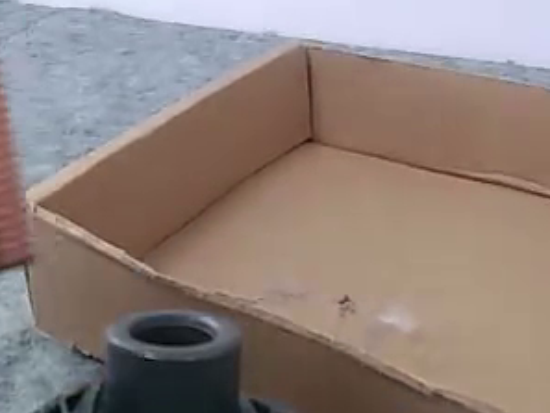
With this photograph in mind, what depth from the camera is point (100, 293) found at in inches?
8.32

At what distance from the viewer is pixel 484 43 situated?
0.446 m

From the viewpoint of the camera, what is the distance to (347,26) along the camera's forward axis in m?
0.469

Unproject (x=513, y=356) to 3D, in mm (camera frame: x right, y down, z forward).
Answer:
(66, 42, 236)

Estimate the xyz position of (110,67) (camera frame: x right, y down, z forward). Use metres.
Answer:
(-0.086, -0.073, 0.434)

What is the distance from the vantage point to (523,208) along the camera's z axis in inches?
11.95

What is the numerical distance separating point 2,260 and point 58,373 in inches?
4.99

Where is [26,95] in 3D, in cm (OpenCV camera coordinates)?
(-12.1, -5.4, 40.1)

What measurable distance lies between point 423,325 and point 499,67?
0.232 meters

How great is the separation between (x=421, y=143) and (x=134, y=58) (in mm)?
187

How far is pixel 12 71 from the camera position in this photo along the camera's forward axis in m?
0.428

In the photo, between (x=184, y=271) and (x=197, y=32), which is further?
(x=197, y=32)

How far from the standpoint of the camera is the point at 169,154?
276mm

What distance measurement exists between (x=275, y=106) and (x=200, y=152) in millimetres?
46

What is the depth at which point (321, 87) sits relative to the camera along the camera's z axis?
13.33 inches

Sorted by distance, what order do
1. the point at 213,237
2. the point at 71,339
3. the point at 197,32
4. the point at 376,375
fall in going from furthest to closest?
1. the point at 197,32
2. the point at 213,237
3. the point at 71,339
4. the point at 376,375

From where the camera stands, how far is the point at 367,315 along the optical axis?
251 mm

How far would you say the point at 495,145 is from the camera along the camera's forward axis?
1.024 feet

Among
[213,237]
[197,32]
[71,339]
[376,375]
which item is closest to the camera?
[376,375]

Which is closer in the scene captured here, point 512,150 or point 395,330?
point 395,330

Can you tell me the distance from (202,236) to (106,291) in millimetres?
81

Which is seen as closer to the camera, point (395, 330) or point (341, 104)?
point (395, 330)

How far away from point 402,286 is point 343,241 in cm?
3.1
